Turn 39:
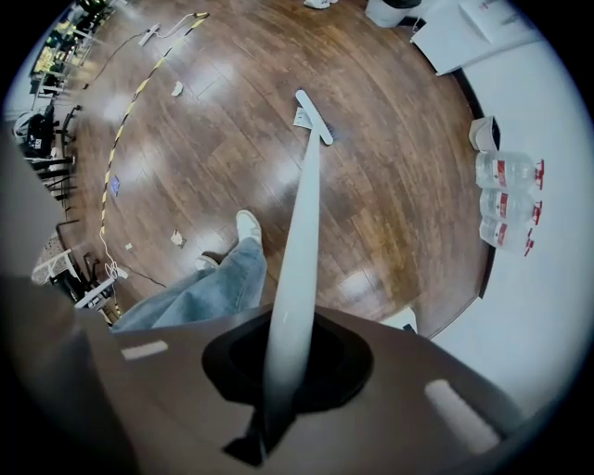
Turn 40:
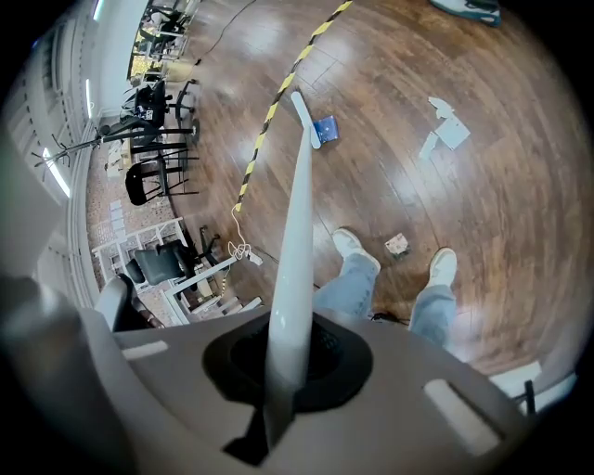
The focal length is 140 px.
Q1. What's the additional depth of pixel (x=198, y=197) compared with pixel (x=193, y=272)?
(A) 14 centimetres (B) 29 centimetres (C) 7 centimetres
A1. (B) 29 centimetres

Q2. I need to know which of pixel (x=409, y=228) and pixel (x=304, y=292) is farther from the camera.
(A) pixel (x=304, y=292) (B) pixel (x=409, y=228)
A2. (B) pixel (x=409, y=228)

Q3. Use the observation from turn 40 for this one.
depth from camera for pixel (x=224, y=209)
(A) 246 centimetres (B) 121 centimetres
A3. (B) 121 centimetres

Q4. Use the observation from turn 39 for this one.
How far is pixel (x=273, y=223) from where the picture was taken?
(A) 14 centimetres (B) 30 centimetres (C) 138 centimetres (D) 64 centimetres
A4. (D) 64 centimetres

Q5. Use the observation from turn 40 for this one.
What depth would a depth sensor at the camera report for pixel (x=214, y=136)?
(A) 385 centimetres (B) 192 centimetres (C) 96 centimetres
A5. (C) 96 centimetres

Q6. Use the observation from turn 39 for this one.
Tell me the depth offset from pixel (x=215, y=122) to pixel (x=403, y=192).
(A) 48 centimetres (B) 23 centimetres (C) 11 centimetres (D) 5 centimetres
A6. (C) 11 centimetres

